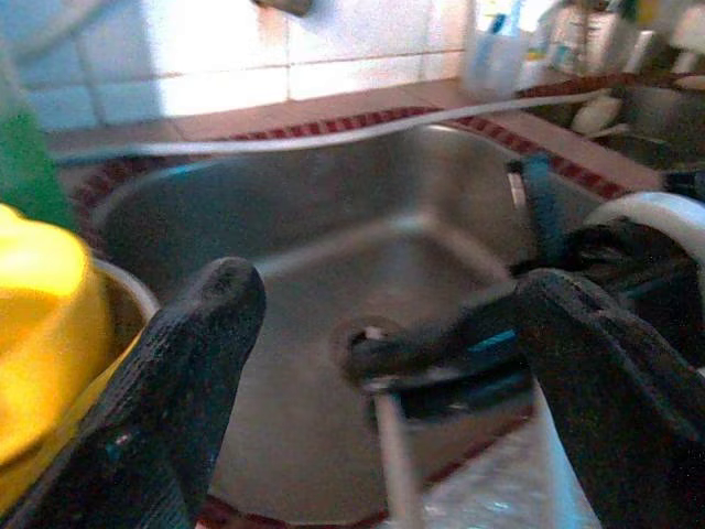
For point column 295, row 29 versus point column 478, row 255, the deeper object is point column 478, row 255.
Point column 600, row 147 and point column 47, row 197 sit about 20 inches from each other.
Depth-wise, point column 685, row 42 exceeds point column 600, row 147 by 9 inches.
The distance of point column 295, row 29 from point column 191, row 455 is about 19 inches.
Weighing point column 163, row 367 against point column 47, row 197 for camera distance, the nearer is point column 163, row 367.
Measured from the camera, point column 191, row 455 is 3 inches away.
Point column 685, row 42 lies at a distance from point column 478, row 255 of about 21 inches.
